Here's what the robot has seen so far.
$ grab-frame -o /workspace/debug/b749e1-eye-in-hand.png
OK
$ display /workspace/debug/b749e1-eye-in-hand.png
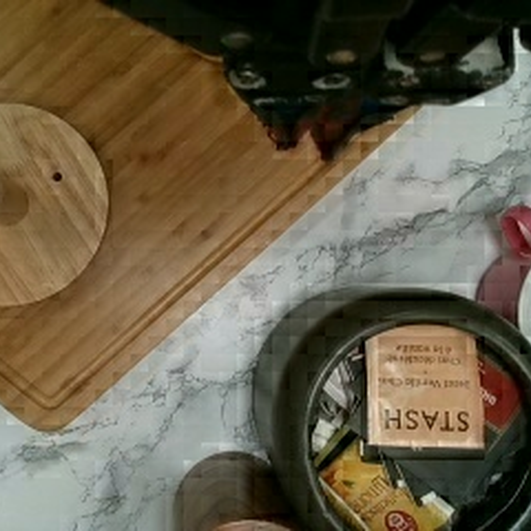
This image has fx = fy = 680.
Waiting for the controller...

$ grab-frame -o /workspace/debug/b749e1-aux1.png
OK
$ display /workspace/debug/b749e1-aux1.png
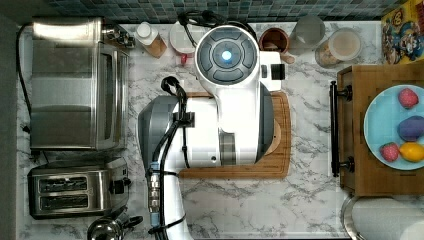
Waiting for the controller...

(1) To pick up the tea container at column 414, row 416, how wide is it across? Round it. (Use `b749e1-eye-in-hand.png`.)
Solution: 7 cm.
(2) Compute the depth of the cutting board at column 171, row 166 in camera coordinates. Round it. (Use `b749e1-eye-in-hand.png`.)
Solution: 50 cm.
